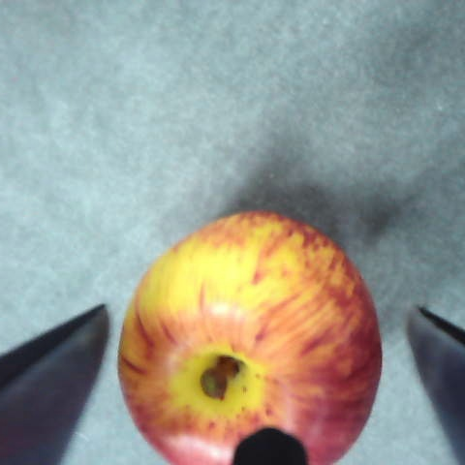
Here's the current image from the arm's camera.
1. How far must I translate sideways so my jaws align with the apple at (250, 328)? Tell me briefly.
0.003 m left, more or less.
